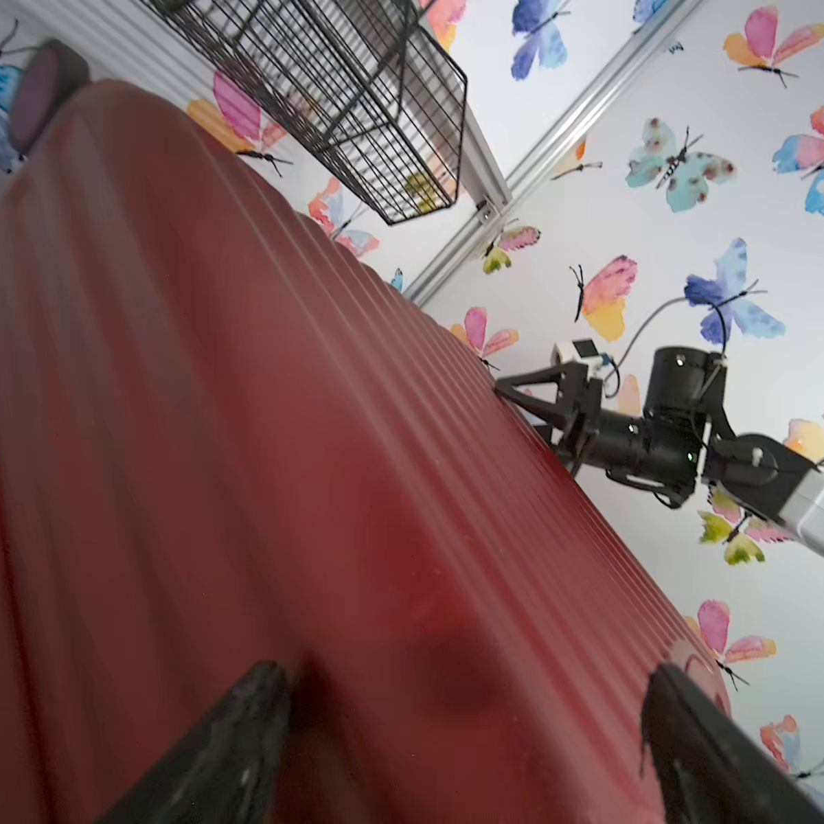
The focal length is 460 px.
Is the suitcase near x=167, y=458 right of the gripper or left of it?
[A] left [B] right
[A] left
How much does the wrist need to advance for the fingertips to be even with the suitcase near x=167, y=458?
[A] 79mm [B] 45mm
[B] 45mm
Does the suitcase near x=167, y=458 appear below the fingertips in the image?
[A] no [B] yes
[A] no
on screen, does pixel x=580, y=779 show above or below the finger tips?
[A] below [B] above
[A] below
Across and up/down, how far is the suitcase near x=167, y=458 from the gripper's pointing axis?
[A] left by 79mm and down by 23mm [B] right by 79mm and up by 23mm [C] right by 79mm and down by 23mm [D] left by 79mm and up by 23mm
[D] left by 79mm and up by 23mm
